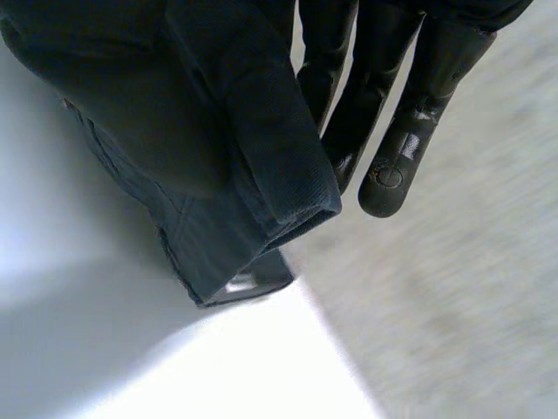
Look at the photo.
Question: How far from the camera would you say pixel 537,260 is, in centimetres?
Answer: 44.2

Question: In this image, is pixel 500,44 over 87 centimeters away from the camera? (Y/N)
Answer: N

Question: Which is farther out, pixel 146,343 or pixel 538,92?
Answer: pixel 538,92

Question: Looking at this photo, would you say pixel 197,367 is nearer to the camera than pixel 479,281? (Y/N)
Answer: Y

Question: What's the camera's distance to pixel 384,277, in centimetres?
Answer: 51.4

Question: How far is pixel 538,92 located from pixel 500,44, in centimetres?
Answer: 8.2

